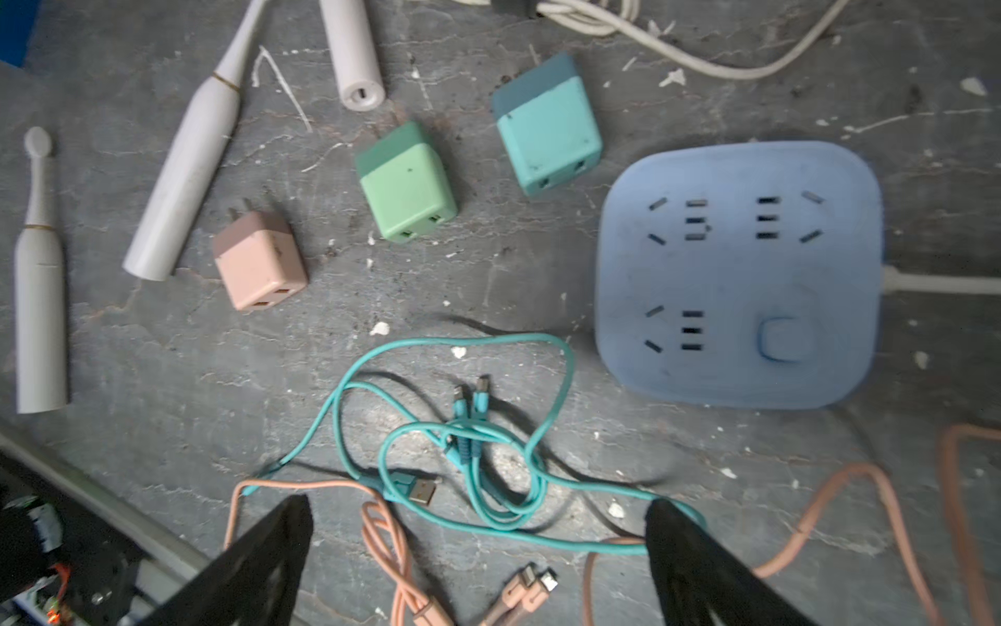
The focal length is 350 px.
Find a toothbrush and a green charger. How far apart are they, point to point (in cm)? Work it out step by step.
Toothbrush: at (199, 140), depth ~ 22.1 cm
Green charger: at (401, 170), depth ~ 17.9 cm
Gap in the image plane ~ 14.1 cm
Depth gap = 22.1 - 17.9 = 4.2 cm
Distance = sqrt(gap in the image plane**2 + depth gap**2) = sqrt(14.1**2 + 4.2**2) = 14.7 cm
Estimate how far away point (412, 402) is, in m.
0.210
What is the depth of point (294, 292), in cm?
22.6
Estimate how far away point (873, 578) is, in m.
0.154
